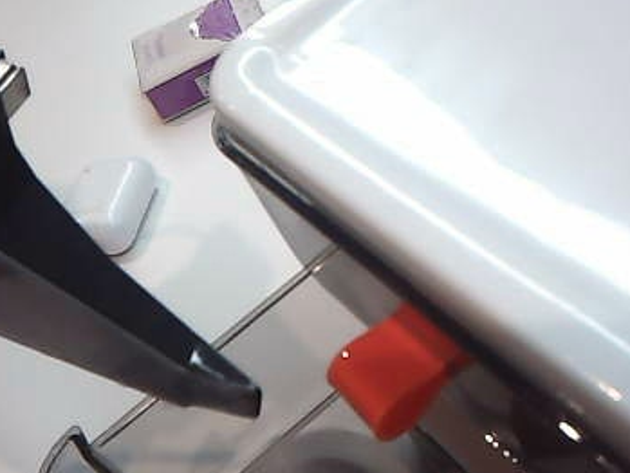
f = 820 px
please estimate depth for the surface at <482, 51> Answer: 13.7 cm
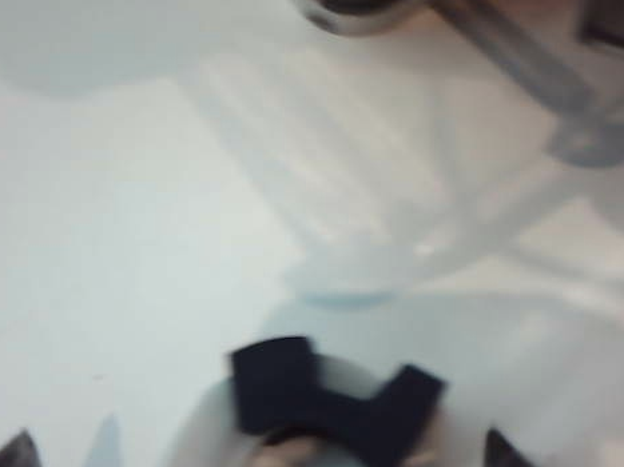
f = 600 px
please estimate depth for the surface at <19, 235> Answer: 15.2 cm
